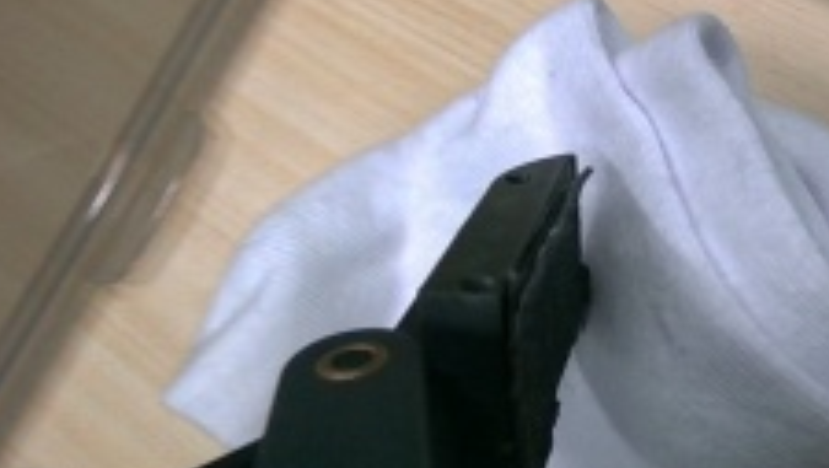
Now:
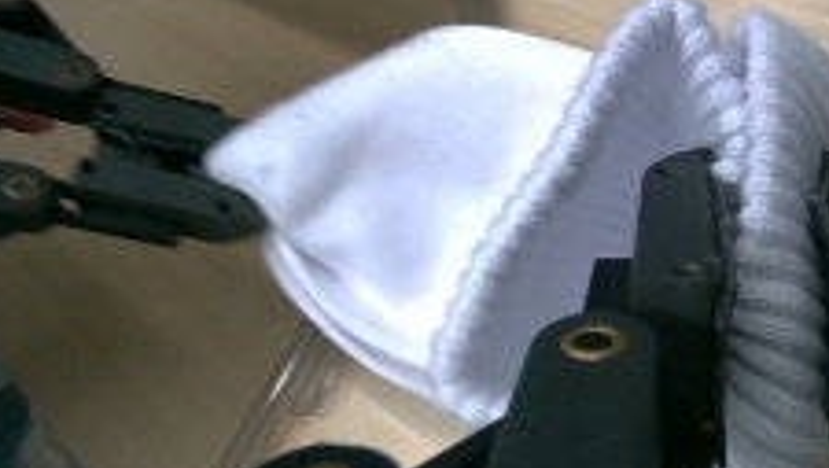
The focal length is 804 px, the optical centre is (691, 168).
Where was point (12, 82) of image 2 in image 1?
out of view
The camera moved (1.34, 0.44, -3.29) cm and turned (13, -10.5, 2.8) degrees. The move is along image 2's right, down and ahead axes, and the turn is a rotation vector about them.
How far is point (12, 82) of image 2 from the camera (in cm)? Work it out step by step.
In image 1: out of view, so can't triangulate
Depth by eye ~ 17.4 cm
